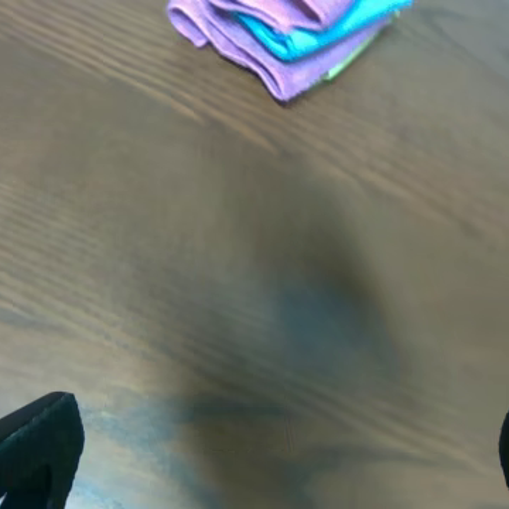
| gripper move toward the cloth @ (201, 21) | 6.7 cm left, 7.9 cm up, 32.7 cm forward. |
